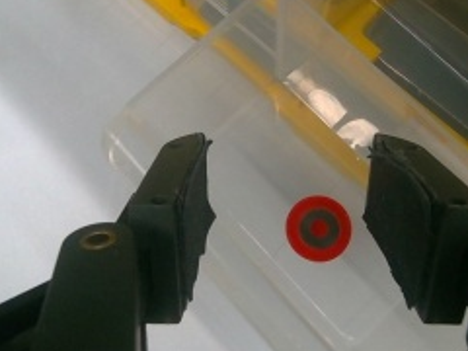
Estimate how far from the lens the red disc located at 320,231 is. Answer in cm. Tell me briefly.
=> Somewhere near 18.7 cm.
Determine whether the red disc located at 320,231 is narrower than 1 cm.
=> No
